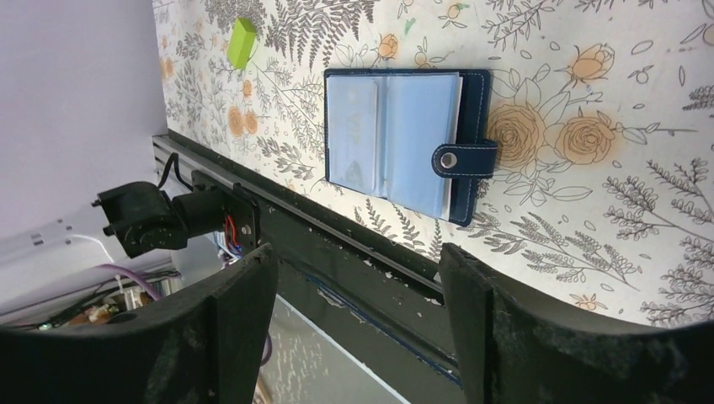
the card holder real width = 9.9 centimetres
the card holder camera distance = 26.2 centimetres
